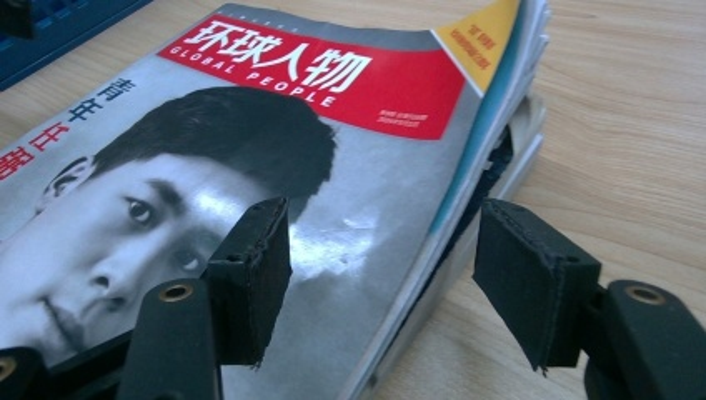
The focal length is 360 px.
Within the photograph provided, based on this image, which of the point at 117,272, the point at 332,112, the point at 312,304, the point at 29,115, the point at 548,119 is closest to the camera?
the point at 312,304

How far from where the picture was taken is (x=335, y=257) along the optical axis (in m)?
0.11

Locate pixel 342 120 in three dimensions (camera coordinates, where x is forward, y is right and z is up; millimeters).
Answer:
(151, -4, 33)

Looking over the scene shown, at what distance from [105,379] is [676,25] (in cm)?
30.9

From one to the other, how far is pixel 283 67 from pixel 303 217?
98 mm

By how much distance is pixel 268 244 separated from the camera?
76 mm

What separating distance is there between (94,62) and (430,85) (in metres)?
0.30

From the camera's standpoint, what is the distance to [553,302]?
67mm

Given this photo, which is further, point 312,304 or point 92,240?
point 92,240

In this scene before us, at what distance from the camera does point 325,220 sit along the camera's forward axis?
4.74 inches

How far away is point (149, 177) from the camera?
5.83 inches

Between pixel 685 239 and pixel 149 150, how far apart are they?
22.2 centimetres

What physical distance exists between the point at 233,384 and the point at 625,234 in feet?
0.50

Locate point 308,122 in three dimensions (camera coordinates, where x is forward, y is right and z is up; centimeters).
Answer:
(15.4, -1.8, 3.3)

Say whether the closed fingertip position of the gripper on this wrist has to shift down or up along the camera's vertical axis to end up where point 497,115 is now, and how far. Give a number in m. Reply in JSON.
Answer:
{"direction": "up", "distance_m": 0.034}

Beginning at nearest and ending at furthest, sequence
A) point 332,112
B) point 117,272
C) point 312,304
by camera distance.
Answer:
point 312,304
point 117,272
point 332,112

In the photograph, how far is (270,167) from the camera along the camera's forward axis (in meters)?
0.14

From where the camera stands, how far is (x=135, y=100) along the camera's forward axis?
0.18 m

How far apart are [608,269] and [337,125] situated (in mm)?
119

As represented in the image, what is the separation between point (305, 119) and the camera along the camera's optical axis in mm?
156

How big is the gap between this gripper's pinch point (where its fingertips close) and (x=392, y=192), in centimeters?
1.8

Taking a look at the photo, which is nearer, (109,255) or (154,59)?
(109,255)

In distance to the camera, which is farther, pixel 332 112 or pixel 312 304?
pixel 332 112

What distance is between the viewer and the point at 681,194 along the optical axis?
0.492 ft

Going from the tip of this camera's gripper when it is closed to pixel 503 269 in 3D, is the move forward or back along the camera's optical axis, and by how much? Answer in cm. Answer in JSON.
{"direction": "back", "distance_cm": 2.8}

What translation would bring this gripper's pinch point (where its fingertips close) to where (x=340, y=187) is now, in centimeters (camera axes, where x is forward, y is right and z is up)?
(1.9, -1.3, 1.1)

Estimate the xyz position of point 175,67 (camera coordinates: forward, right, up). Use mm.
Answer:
(197, -97, 72)
